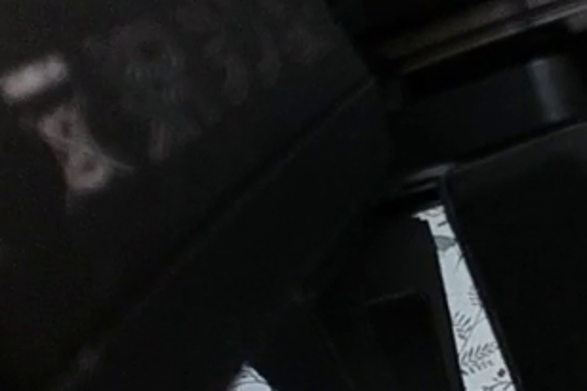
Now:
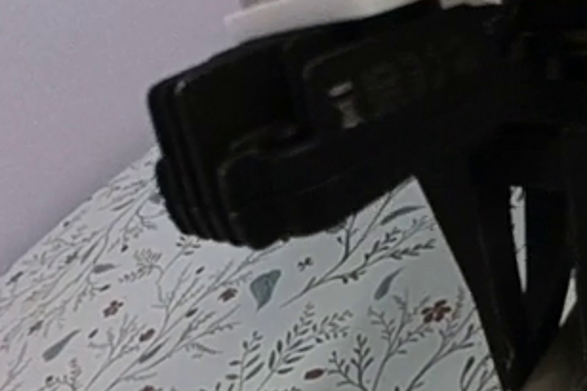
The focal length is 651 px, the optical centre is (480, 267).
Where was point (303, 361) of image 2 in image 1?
out of view
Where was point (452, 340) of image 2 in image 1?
out of view
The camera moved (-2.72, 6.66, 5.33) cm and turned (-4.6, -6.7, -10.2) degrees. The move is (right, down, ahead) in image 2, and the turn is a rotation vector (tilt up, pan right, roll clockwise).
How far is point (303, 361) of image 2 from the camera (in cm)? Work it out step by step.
Same point in image 1: out of view, so can't triangulate
Depth by eye ≈ 29.3 cm
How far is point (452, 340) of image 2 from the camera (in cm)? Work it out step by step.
Same point in image 1: out of view, so can't triangulate
Depth by eye ≈ 27.9 cm
